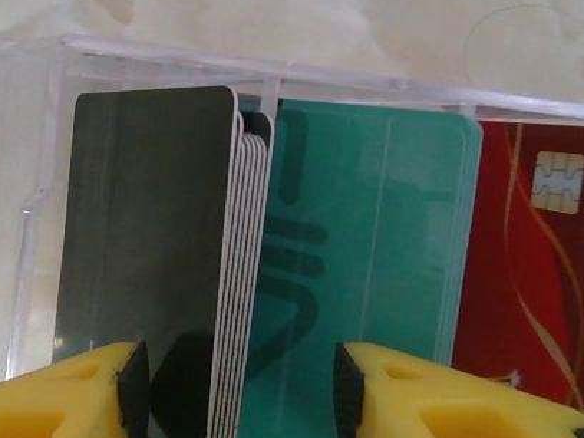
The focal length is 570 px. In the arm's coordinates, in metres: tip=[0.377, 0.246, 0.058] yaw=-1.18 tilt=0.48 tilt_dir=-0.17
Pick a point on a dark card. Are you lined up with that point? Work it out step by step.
Dark card: pixel (147, 237)
Going straight down, the gripper lands at: (243, 370)
Error right in the image ≈ -0.015 m
Error up in the image ≈ 0.021 m
Image right, in the arm's axes = (cos(yaw), sin(yaw)) = (cos(-1.18), sin(-1.18)) = (0.381, -0.925)
Image up, in the arm's axes = (-sin(yaw), cos(yaw)) = (0.925, 0.381)
Move = error right * image right + error up * image up = -0.015 * (0.381, -0.925) + 0.021 * (0.925, 0.381) = (0.014, 0.022) m
Goal = tip + move = (0.377, 0.246) + (0.014, 0.022) = (0.391, 0.268) m
Length of the move = sqrt(0.014^2 + 0.022^2) = 0.026 m
Lined up (within 0.02 m)? 0.026 >= 0.02, so no
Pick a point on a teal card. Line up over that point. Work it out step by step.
Teal card: pixel (383, 237)
Going straight down, the gripper lands at: (243, 370)
Error right in the image ≈ 0.020 m
Error up in the image ≈ 0.023 m
Image right, in the arm's axes = (cos(yaw), sin(yaw)) = (cos(-1.18), sin(-1.18)) = (0.381, -0.925)
Image up, in the arm's axes = (-sin(yaw), cos(yaw)) = (0.925, 0.381)
Move = error right * image right + error up * image up = 0.020 * (0.381, -0.925) + 0.023 * (0.925, 0.381) = (0.029, -0.010) m
Goal = tip + move = (0.377, 0.246) + (0.029, -0.010) = (0.406, 0.236) m
Length of the move = sqrt(0.029^2 + (-0.010)^2) = 0.031 m
Lined up before moving (within 0.02 m)? 0.031 >= 0.02, so no
